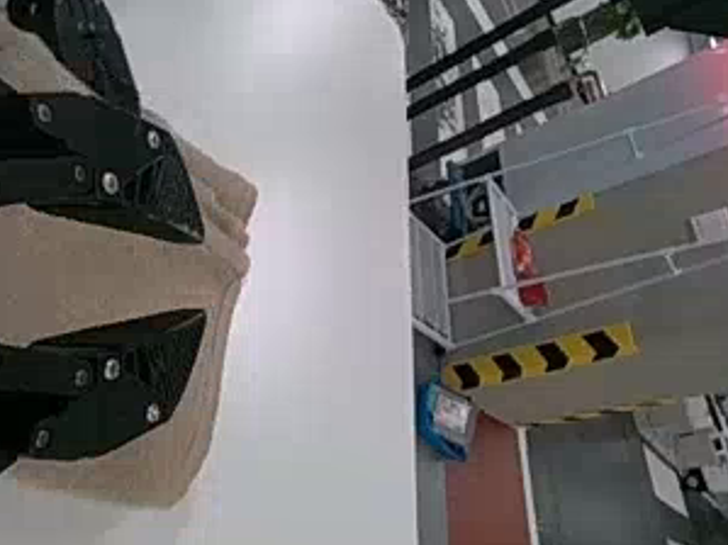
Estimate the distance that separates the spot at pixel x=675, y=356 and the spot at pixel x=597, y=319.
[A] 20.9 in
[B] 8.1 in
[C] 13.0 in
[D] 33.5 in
[C] 13.0 in
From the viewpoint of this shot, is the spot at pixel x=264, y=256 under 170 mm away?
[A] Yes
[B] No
[B] No
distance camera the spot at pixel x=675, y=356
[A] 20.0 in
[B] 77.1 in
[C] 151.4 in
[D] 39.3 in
[B] 77.1 in
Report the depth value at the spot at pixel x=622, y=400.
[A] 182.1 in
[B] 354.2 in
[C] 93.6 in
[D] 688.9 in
[C] 93.6 in
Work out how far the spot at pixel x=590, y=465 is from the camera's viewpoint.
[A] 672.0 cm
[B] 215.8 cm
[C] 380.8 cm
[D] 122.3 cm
[C] 380.8 cm
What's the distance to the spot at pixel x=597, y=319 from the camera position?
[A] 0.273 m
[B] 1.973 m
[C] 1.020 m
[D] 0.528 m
[B] 1.973 m
